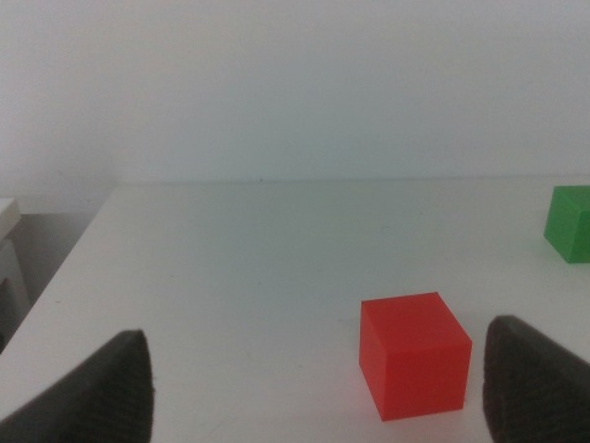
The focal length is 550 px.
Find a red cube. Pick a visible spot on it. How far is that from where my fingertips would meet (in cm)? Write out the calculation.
Where the fingertips would meet: pixel (329, 358), depth ≈ 11.9 cm
Red cube: pixel (417, 343), depth ≈ 31.4 cm
Ahead = object depth − fingertip depth = 31.4 − 11.9 = 19.5 cm
Right of the fingertips ≈ 5.6 cm
Down from the fingertips ≈ 3.9 cm
Total distance = √(ahead² + right² + down²) = √(19.5² + 5.6² + 3.9²) = 20.7 cm
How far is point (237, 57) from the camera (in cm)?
59.5
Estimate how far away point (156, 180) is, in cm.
65.7
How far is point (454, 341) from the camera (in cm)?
31.6
